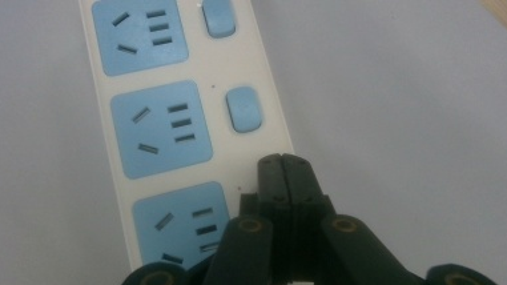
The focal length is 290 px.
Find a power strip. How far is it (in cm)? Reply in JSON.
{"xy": [167, 125], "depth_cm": 11.3}
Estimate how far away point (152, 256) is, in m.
0.11
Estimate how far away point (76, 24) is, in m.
0.15
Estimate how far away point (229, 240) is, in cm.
6.6
